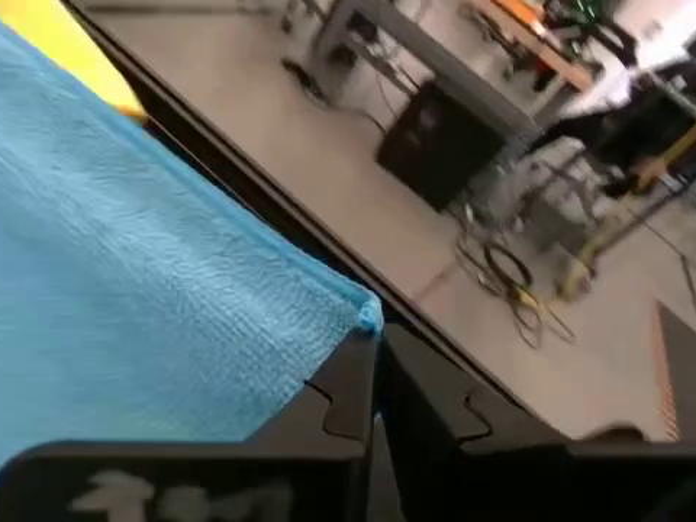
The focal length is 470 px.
Question: how much further is the point at [326, 77] than the point at [506, 326] from the cam
A: 0.72 m
B: 0.37 m
C: 0.19 m
Answer: A: 0.72 m

Question: how much further is the point at [685, 360] than the point at [396, 202] from the cam
A: 0.12 m
B: 0.53 m
C: 0.26 m
Answer: B: 0.53 m

Question: So how far is the point at [400, 163] from the point at [396, 202]?
A: 0.41 m
B: 0.22 m
C: 0.12 m
D: 0.06 m
Answer: B: 0.22 m

Question: Depth estimate for the point at [138, 26], please.
A: 1.08 m
B: 0.53 m
C: 2.19 m
Answer: C: 2.19 m

Question: How far away from the viewer does the point at [582, 357] sit?
A: 2.28 m
B: 1.41 m
Answer: A: 2.28 m

Question: What distance separates the point at [400, 163] from the camera?
A: 1.24 m
B: 2.40 m
C: 4.66 m
D: 9.03 m
Answer: B: 2.40 m

